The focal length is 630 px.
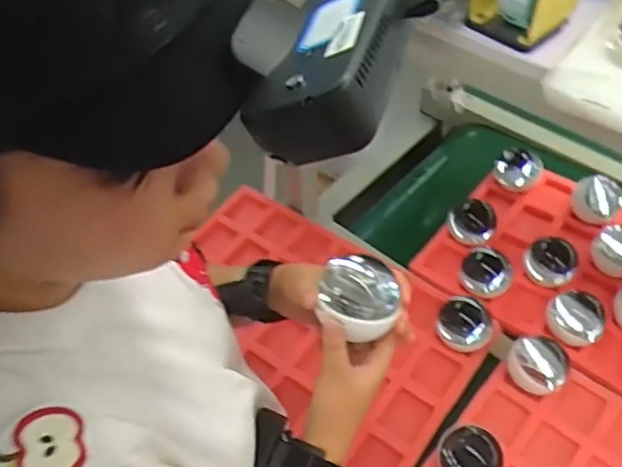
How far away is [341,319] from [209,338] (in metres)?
0.112

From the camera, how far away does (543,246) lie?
967mm

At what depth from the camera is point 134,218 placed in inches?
11.03

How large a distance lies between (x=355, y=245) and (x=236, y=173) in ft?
0.767

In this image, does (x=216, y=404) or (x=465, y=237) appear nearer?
(x=216, y=404)

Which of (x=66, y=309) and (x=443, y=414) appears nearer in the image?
(x=66, y=309)

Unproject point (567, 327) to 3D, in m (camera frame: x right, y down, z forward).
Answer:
(0.347, 0.128, 0.862)

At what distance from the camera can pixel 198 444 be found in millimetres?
456

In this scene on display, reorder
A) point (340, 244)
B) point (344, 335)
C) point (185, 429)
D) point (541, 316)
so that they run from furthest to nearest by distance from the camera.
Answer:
point (340, 244) → point (541, 316) → point (344, 335) → point (185, 429)

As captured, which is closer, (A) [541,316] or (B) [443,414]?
(B) [443,414]

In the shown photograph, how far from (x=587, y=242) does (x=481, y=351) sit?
0.954 ft

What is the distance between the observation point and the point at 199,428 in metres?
0.460

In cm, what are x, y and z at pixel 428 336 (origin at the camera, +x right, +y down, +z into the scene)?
(16.7, 14.7, 90.0)

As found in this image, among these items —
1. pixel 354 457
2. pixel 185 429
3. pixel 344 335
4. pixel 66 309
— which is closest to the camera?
pixel 66 309

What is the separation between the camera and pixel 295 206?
1087 mm

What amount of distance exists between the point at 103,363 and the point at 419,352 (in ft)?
1.878

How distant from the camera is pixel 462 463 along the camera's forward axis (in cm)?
73.7

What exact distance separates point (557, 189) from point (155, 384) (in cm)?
86.3

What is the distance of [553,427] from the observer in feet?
2.673

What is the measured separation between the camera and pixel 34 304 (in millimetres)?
339

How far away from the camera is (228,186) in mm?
1049

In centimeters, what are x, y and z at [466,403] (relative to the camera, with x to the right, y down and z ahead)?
(20.7, 22.7, 84.4)

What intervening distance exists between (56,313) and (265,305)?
0.956ft
